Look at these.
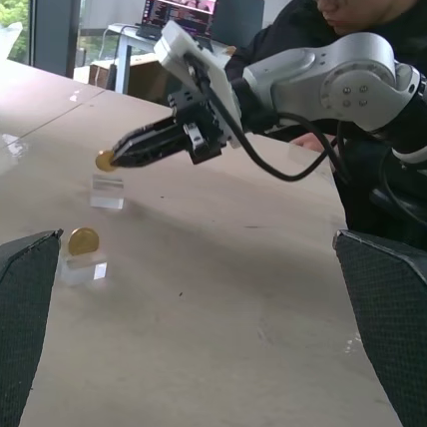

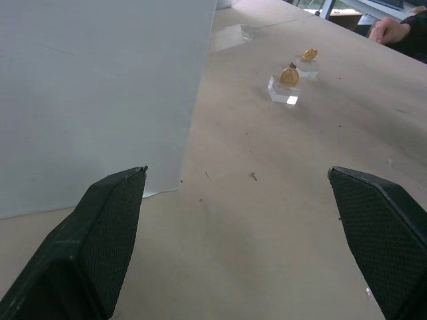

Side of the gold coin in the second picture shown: right.
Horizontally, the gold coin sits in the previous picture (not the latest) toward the left.
